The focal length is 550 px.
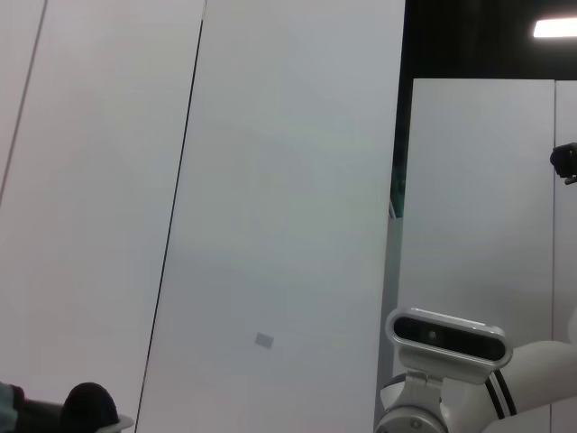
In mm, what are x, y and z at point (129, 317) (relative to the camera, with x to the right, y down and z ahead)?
(-261, 166, 939)

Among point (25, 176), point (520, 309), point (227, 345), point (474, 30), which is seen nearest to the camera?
point (25, 176)

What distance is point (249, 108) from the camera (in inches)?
43.22

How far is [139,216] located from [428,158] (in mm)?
946

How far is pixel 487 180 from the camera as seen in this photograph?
60.76 inches

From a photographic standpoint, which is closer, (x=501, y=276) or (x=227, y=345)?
(x=227, y=345)

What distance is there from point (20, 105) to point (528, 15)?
14.385 feet

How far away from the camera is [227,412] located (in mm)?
992

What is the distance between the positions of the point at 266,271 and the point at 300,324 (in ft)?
0.387

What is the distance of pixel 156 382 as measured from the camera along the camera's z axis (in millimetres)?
995

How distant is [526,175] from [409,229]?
0.349 metres

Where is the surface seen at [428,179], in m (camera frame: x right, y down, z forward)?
(0.418, -0.116, 1.576)

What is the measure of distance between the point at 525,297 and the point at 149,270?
99.1cm

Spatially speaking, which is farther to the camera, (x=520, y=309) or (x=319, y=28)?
(x=520, y=309)

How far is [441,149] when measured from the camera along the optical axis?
1593 mm

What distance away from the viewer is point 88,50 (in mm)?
776

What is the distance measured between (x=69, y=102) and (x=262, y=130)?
42.5 cm

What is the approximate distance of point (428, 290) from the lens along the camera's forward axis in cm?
149.7

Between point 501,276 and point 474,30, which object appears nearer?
point 501,276

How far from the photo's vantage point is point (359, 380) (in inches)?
39.65

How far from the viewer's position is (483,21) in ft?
13.449

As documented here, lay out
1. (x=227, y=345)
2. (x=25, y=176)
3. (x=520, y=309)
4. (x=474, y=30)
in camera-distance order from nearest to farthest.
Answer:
(x=25, y=176)
(x=227, y=345)
(x=520, y=309)
(x=474, y=30)

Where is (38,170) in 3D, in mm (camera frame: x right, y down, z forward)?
(-306, -61, 695)
